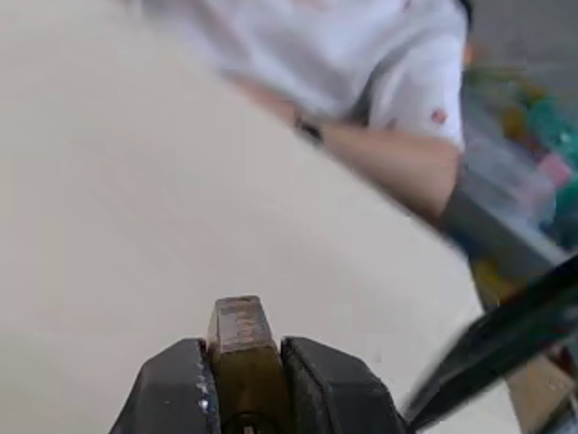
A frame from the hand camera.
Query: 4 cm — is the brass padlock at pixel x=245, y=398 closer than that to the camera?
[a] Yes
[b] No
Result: b
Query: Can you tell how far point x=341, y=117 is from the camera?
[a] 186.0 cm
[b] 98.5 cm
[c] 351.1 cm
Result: b
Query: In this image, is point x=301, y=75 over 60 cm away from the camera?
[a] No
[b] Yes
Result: b
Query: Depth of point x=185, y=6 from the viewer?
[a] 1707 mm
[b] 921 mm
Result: b
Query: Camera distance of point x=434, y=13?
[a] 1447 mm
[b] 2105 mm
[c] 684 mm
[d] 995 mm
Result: d
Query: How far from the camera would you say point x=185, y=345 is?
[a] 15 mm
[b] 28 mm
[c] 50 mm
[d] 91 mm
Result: d
